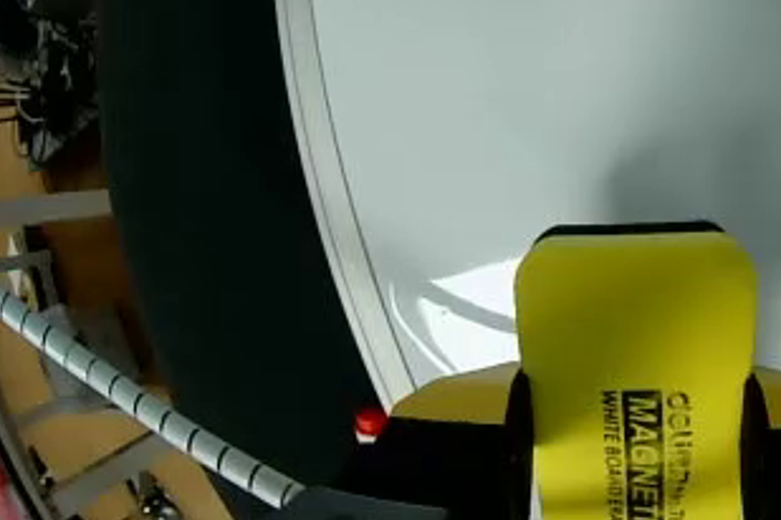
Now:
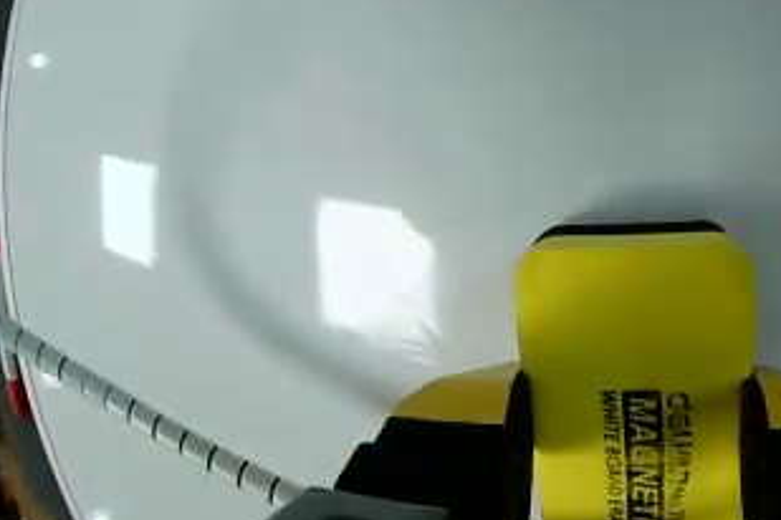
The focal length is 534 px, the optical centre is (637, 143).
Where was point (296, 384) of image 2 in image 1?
out of view
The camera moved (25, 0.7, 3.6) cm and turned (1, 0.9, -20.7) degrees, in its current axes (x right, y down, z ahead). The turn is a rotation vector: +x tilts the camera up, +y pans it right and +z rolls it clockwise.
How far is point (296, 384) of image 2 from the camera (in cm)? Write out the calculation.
In image 1: out of view, so can't triangulate
Estimated depth ≈ 13.0 cm
